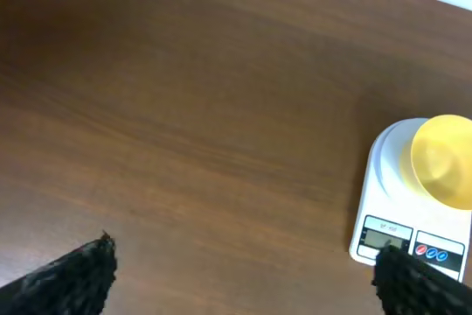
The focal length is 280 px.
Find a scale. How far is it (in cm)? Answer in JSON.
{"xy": [426, 227], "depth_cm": 38.1}
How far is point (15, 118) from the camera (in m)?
0.396
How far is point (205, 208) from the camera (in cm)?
38.6
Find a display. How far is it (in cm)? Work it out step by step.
Location: (377, 239)
Opposite edges: (366, 236), (400, 247)
Apparent size = √((400 − 366)² + (247 − 236)²) = 36 px
Real size ≈ 4.9 cm
Distance = focal length × real size ÷ apparent size = 280 × 4.9 ÷ 36 = 38.1 cm
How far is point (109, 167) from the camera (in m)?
0.390
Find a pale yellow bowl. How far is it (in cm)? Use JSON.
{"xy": [451, 160], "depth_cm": 38.6}
